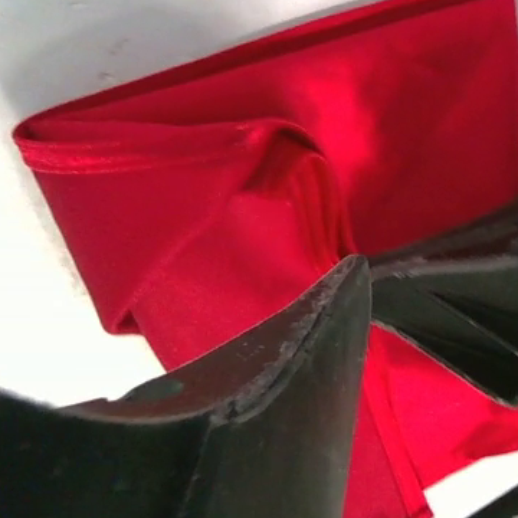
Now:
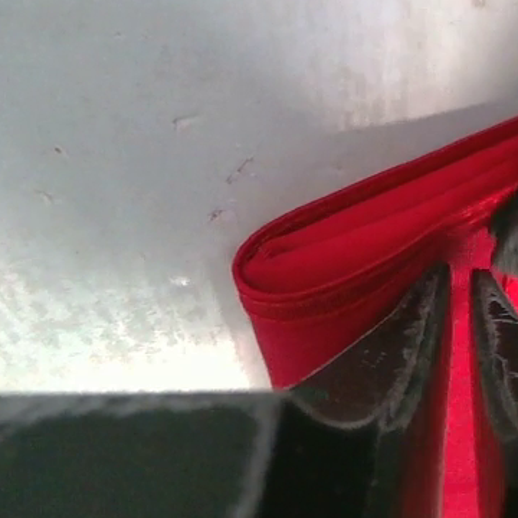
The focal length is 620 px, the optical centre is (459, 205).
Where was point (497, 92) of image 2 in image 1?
[310, 16]
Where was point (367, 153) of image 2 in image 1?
[210, 48]
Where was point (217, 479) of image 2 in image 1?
on the gripper
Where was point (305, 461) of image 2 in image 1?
on the gripper
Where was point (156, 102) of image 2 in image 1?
out of view
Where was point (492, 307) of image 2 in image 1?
on the gripper
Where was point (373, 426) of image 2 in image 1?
on the gripper
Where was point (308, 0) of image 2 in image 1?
out of view
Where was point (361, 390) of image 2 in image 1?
on the gripper
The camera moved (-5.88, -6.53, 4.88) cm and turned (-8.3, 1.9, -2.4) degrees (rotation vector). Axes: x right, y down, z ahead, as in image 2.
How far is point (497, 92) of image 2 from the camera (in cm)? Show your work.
Match in image 1: (310, 16)
Lens distortion: small
Without the rotation = (310, 16) rotated by (8.3, -1.9, 2.4) degrees = (289, -97)
Shift in x = 289 - 497 = -208 px
Pixels from centre = 289 - 459 = -170 px
Depth = (focal length * move right - pixels from centre * move ahead) / shift = (620 * (-5.88) - (-170) * 4.88) / (-208) = (-3645.6 - (-829.6)) / (-208) = -2816 / (-208) = 13.5 cm
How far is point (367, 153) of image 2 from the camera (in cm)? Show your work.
Match in image 1: (210, 48)
Lens distortion: small
Without the rotation = (210, 48) rotated by (8.3, -1.9, 2.4) degrees = (182, -67)
Shift in y = -67 - 153 = -220 px
Pixels from centre = -67 - 205 = -272 px
Depth = (focal length * move down - pixels from centre * move ahead) / shift = (620 * (-6.53) - (-272) * 4.88) / (-220) = (-4048.6 - (-1327.36)) / (-220) = -2721.24 / (-220) = 12.4 cm
